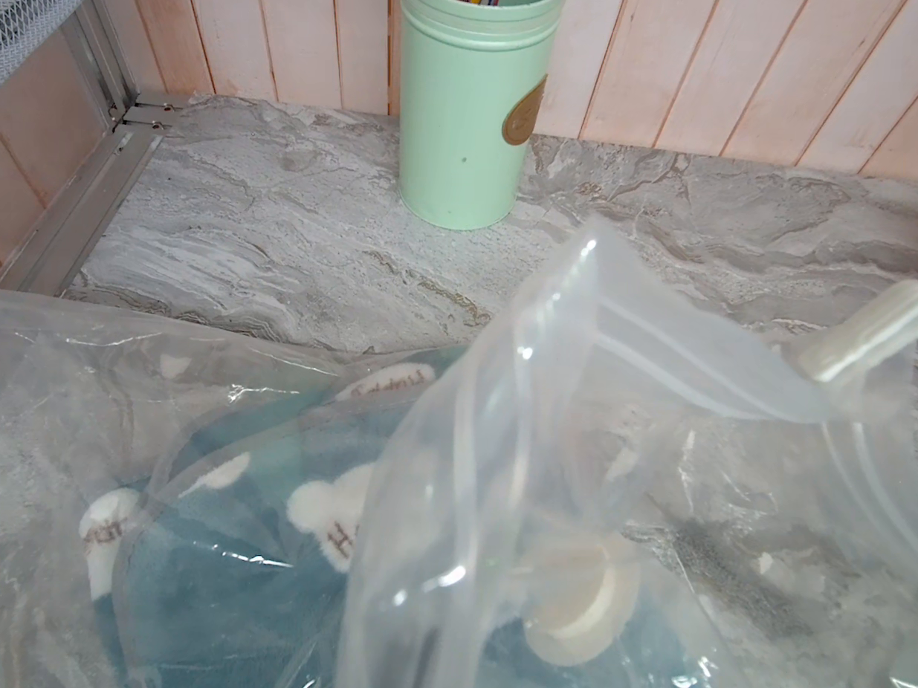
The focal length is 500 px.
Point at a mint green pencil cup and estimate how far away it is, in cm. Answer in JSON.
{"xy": [474, 50], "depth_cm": 29.8}
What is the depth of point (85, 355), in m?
0.331
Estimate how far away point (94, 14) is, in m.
0.450
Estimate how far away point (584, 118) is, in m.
0.482
